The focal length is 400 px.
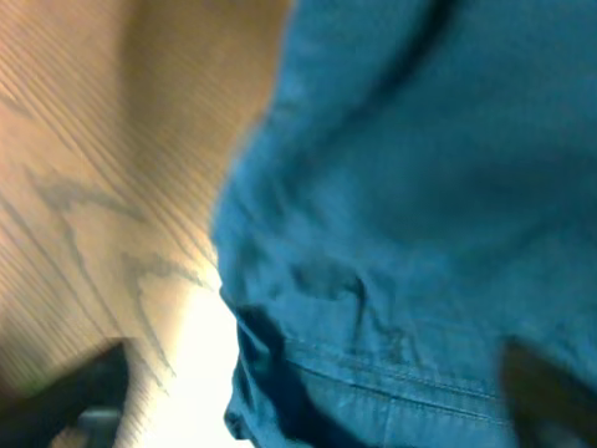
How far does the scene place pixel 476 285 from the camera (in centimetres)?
21.3

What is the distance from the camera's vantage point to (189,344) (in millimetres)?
280

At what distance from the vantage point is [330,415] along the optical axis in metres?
0.238

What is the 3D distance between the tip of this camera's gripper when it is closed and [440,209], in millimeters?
151

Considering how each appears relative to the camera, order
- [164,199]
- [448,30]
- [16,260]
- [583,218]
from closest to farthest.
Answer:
[583,218] < [448,30] < [164,199] < [16,260]

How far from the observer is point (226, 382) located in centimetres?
27.1

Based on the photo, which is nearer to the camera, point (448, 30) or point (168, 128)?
point (448, 30)

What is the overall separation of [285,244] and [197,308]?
0.080 m

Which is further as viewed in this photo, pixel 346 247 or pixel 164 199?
pixel 164 199

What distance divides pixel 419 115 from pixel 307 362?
160 millimetres

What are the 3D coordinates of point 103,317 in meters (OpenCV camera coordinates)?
(-0.144, 0.070, 0.303)

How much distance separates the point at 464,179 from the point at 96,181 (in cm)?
26.1

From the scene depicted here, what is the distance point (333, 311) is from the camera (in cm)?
23.6

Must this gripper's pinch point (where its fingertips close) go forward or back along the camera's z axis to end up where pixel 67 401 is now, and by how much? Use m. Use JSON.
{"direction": "back", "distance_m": 0.025}

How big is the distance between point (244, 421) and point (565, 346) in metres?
0.191

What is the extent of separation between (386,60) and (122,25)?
0.680 ft

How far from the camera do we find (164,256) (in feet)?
0.948

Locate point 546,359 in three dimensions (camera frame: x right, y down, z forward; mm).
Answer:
(128, 69, 202)

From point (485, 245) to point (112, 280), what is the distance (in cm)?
25.5

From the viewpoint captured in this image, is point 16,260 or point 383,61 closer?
point 383,61

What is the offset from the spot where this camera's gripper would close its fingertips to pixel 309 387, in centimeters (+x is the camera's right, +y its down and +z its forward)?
(0.3, 6.4, 14.7)

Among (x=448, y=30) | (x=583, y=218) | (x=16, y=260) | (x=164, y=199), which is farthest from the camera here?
(x=16, y=260)

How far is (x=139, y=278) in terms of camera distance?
29.4 centimetres

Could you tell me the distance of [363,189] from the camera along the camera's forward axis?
23.5 centimetres

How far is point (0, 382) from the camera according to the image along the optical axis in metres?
0.330

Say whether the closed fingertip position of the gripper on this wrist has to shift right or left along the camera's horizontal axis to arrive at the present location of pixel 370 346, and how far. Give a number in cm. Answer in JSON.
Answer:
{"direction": "right", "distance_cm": 3.8}

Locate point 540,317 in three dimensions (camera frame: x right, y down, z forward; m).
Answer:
(0.125, 0.049, 0.203)
